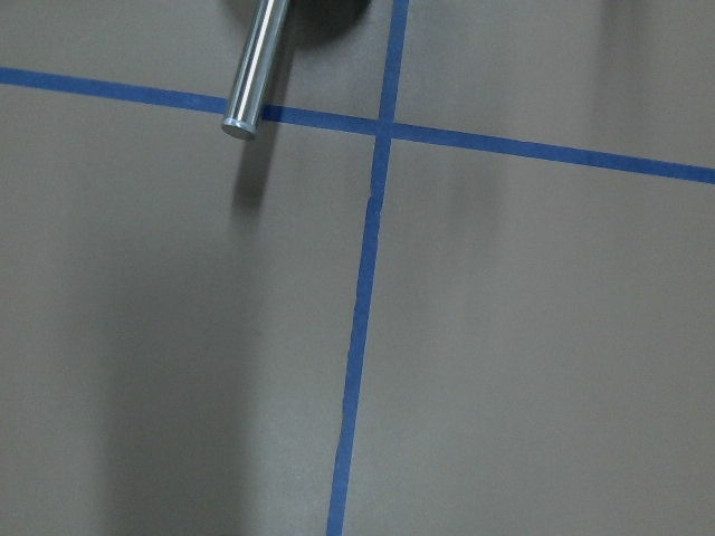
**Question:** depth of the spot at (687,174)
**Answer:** About 34.4 cm.

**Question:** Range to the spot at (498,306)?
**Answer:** 33.4 cm from the camera.

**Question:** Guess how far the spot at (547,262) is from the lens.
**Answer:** It's about 33.6 cm away.

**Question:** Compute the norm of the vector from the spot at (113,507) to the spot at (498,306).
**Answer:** That's roughly 27.0 cm.

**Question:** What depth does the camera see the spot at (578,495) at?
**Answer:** Approximately 33.7 cm.

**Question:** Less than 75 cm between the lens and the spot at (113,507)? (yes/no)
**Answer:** yes

